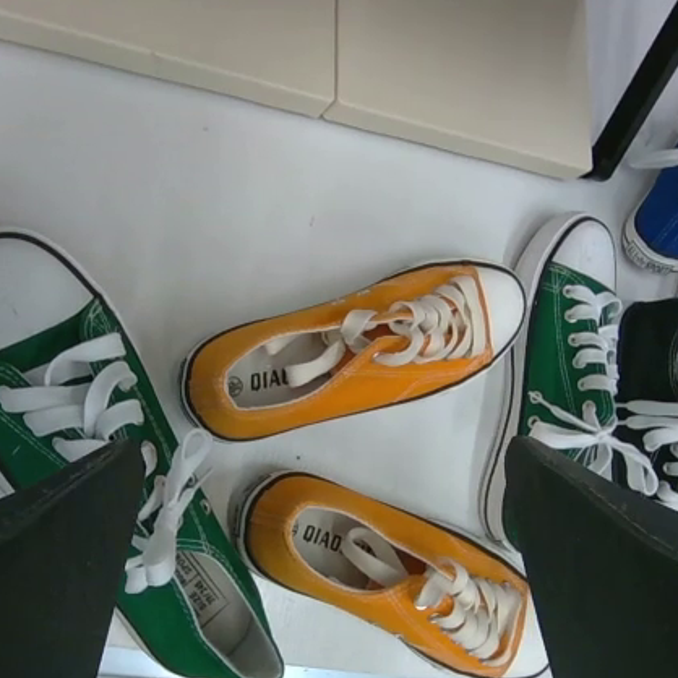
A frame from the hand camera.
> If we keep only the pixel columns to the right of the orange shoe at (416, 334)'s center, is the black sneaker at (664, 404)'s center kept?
yes
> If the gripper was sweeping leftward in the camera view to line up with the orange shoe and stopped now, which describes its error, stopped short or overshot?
overshot
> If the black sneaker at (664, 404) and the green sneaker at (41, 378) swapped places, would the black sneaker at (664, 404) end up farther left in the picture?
yes
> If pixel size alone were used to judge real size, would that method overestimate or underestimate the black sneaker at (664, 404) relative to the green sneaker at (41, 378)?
underestimate
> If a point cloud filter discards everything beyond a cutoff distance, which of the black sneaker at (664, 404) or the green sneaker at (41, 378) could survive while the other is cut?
the green sneaker
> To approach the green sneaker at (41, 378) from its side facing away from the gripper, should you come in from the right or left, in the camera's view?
left
